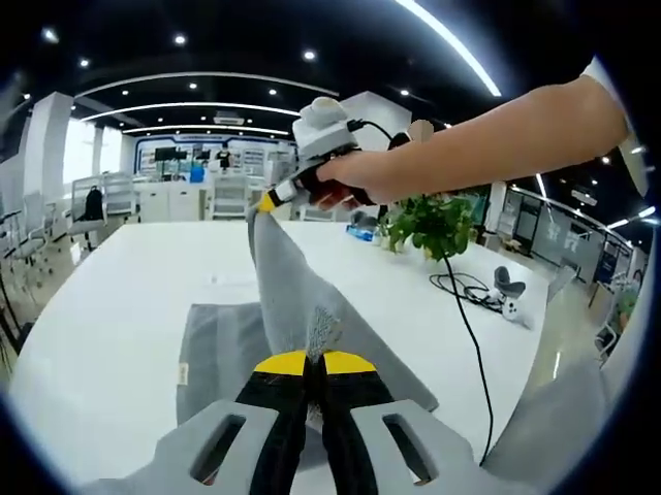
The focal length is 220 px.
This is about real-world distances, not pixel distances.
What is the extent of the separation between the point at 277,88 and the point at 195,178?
263.3 centimetres

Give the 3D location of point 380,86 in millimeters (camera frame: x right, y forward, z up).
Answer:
(966, 2854, 2818)

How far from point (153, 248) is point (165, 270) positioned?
19.5 cm

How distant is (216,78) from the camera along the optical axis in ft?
9.535

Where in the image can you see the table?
(93, 309)

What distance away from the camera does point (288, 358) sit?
0.320 feet

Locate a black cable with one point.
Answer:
(470, 331)

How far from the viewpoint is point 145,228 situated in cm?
72.4

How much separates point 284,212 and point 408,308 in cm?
255.2

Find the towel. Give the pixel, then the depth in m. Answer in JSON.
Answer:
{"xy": [222, 340], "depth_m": 0.314}

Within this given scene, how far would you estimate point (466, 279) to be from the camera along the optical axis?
0.737m

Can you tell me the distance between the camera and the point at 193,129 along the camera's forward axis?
15.806ft

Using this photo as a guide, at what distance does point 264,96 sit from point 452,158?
533.0 cm

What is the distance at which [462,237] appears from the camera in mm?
666

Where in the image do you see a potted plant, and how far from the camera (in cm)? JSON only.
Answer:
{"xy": [435, 222], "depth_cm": 70.1}

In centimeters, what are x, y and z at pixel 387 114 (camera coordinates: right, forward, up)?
(110.3, 313.3, 235.6)

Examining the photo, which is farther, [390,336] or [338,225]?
[338,225]

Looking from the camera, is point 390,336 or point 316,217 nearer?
point 390,336

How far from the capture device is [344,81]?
2.961 meters

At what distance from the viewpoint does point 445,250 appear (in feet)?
2.221

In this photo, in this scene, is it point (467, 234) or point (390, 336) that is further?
point (467, 234)
